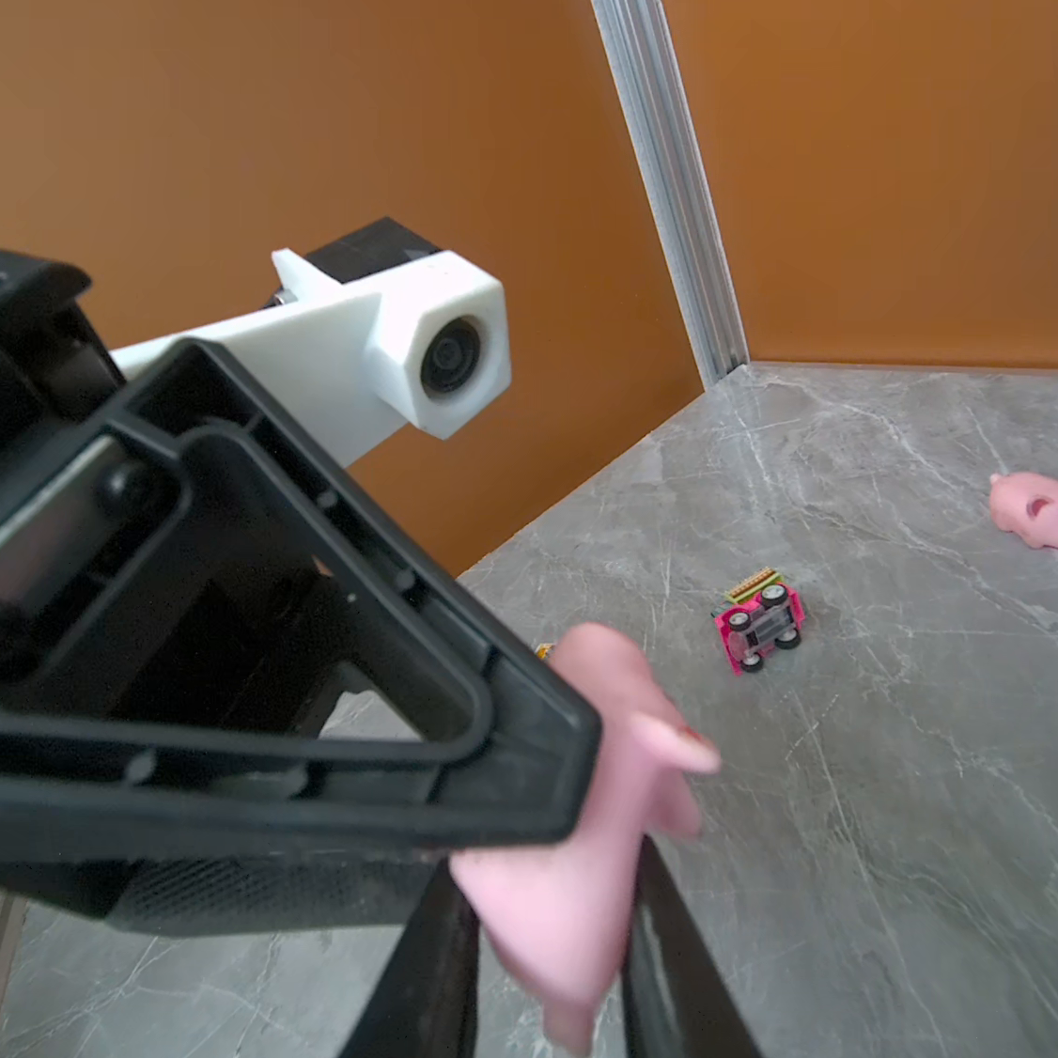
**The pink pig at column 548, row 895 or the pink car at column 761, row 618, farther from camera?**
The farther one is the pink car.

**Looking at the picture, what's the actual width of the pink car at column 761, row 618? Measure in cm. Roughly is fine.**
Around 5 centimeters across.

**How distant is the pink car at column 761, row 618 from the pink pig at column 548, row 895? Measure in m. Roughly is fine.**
I'd say 0.27 meters.

